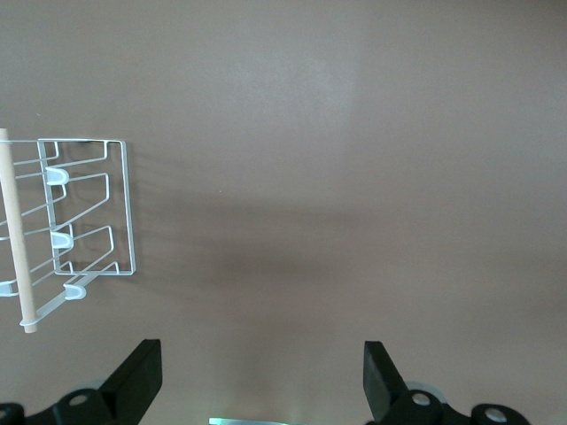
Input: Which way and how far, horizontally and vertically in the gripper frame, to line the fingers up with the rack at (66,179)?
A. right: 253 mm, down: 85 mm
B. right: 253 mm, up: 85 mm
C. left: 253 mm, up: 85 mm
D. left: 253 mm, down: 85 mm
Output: C. left: 253 mm, up: 85 mm
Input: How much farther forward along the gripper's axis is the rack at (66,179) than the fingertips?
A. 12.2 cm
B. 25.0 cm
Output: B. 25.0 cm
